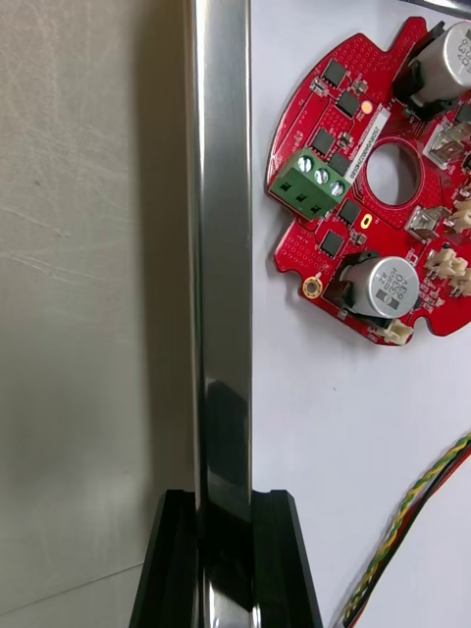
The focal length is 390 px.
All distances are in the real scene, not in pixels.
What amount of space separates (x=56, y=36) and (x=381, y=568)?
217mm

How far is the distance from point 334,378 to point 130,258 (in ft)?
0.273

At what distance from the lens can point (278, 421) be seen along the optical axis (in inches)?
5.23

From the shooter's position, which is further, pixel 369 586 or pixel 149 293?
pixel 369 586

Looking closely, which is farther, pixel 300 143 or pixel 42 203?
pixel 300 143

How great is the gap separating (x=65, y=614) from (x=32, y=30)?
0.149 m

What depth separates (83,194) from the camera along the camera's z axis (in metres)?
0.092

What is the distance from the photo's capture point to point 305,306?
0.130m

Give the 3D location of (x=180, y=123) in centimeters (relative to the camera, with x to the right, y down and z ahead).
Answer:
(-1.2, -4.9, 9.9)

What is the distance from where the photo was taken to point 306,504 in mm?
144

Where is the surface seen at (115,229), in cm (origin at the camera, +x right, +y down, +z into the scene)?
(-2.8, -2.1, 9.7)

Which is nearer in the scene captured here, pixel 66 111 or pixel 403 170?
pixel 66 111

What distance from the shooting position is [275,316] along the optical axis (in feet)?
0.415

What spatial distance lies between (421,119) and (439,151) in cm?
1.3

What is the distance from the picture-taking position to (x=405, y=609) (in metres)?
0.173

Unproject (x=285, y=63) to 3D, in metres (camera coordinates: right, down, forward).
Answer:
(0.017, -0.076, 0.116)

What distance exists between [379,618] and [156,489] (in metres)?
0.134

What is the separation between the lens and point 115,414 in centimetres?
10.5

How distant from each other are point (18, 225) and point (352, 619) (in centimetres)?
19.7

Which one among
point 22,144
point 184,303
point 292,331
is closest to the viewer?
point 22,144

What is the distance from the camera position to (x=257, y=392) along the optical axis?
12.8cm

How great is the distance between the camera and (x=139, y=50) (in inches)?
3.63

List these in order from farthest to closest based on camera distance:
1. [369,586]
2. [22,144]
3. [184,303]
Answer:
[369,586] > [184,303] > [22,144]
